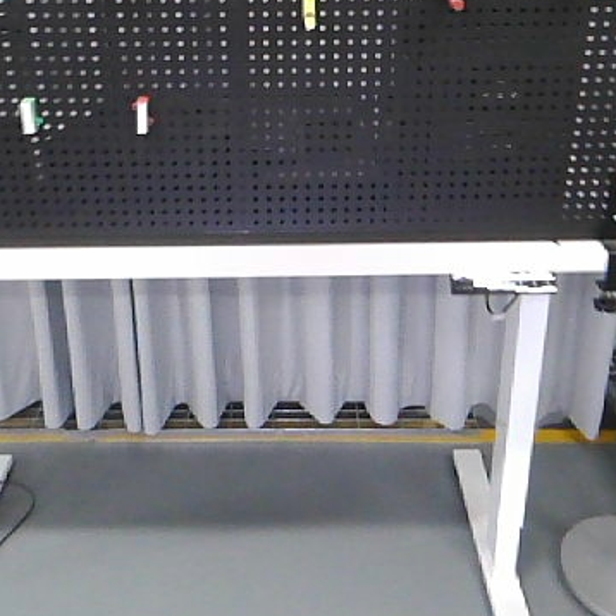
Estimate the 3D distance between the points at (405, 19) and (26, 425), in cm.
154.2
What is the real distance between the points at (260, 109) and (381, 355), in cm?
107.4
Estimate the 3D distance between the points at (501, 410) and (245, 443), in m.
0.75
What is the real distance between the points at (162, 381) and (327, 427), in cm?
41.5
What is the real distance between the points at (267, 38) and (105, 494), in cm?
125.5
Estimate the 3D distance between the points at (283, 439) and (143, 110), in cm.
124.3
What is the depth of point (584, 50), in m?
0.97
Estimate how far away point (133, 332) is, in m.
1.90
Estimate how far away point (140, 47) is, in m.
0.94
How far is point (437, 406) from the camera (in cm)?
202.2
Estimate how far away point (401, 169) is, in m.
1.02
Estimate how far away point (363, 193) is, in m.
1.04
